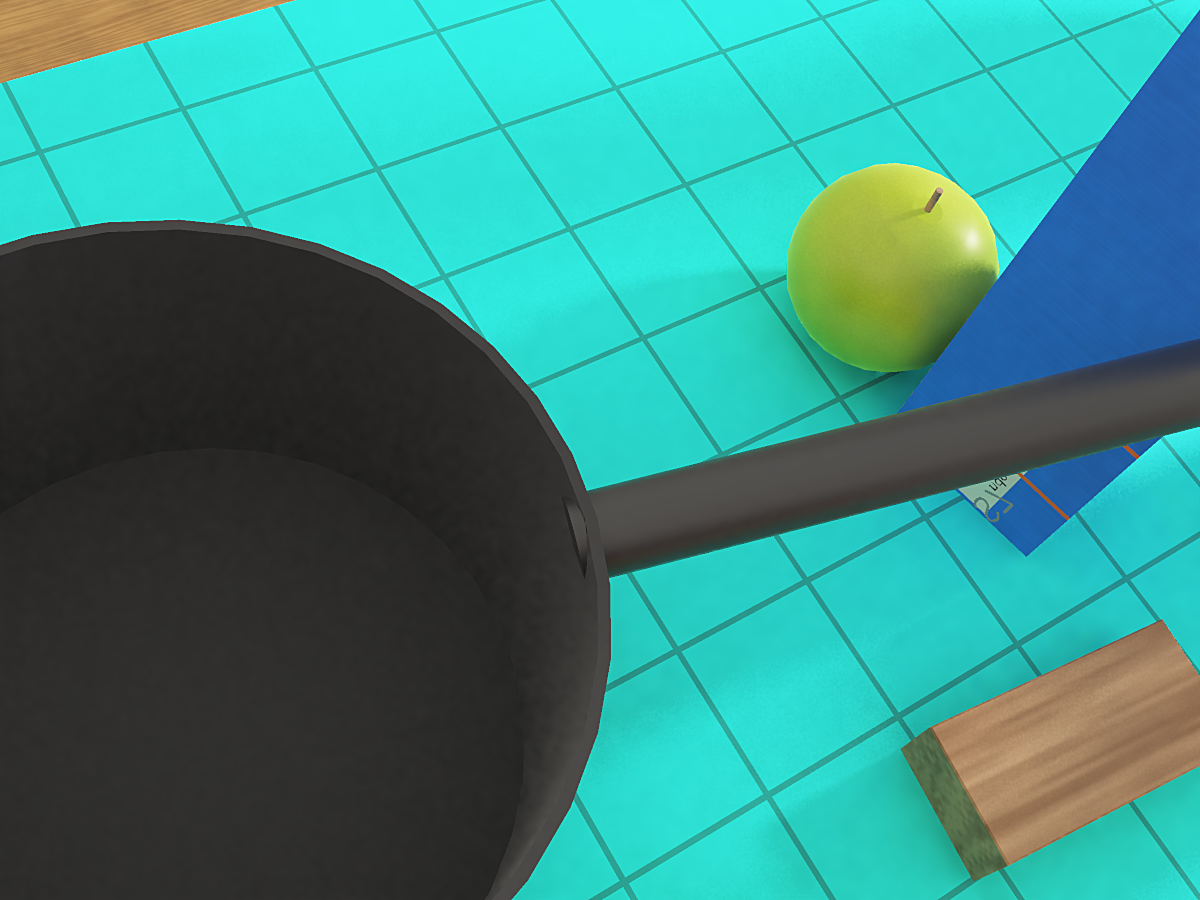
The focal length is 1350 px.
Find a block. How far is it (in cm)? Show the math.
Position in the image: (1061, 749)
Endpoints: (1032, 679), (1103, 815)
Span in the image = sqrt((1103 - 1032)^2 + (815 - 679)^2) = 153 px
True span ≈ 4.4 cm
Distance = focal length * true span / span in the image = 1350 * 4.4 / 153 = 38.8 cm
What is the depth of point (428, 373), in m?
0.361
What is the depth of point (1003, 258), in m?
0.531
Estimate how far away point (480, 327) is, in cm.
47.4
